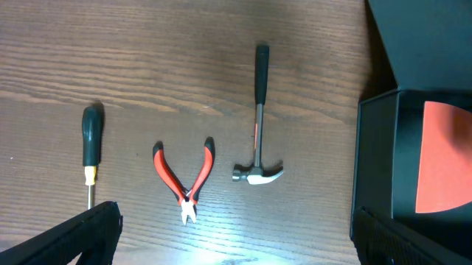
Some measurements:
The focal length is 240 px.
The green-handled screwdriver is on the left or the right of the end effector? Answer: Left
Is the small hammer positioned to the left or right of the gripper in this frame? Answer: Right
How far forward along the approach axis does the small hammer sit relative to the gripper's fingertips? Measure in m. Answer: Approx. 0.178 metres
